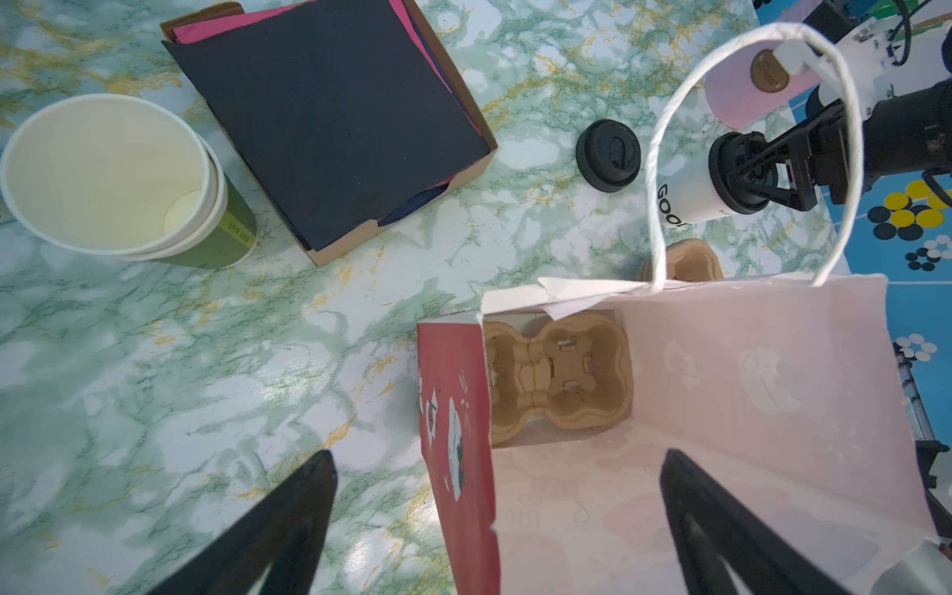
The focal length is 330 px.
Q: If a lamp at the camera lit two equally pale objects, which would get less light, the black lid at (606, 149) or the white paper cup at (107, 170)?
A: The black lid.
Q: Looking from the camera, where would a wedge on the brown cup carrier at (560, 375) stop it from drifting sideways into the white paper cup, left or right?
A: Left.
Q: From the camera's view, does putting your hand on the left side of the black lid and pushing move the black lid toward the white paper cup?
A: No.
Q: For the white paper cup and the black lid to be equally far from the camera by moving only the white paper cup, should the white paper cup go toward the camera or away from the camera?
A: Away from the camera.
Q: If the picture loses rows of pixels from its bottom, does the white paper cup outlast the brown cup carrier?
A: Yes.
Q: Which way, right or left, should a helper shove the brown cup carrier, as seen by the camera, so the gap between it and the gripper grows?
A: Right.
